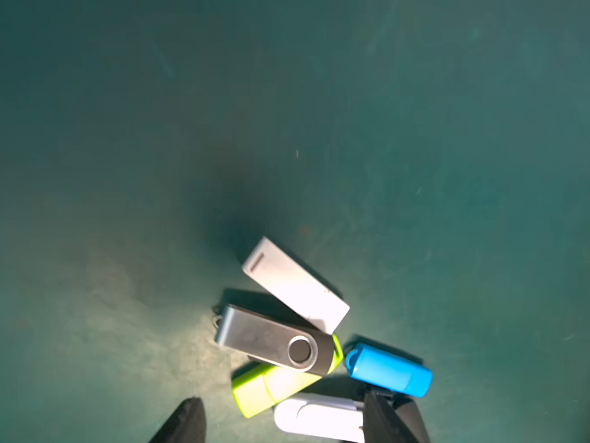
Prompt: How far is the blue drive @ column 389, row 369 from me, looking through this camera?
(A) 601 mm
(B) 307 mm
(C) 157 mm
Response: C

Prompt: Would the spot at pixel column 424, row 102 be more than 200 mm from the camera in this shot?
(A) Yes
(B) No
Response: B

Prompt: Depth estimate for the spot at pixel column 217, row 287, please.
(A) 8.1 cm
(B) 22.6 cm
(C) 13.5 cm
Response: C

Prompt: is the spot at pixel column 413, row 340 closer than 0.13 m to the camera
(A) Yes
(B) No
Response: B

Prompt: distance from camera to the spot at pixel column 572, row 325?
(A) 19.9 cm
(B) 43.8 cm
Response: A

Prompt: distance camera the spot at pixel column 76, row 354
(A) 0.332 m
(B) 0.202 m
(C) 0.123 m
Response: C

